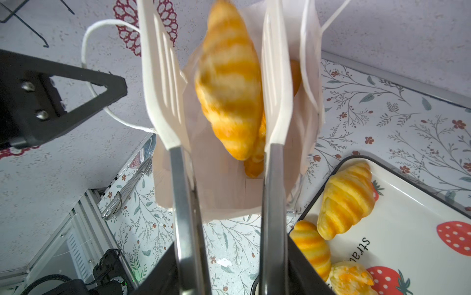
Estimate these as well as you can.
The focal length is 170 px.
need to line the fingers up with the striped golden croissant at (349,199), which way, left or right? right
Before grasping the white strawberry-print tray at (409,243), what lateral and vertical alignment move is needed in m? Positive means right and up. (+0.299, -0.177)
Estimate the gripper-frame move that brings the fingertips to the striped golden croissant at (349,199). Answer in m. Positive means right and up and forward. (+0.195, -0.114, +0.143)
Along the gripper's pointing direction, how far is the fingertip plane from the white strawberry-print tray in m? 0.112
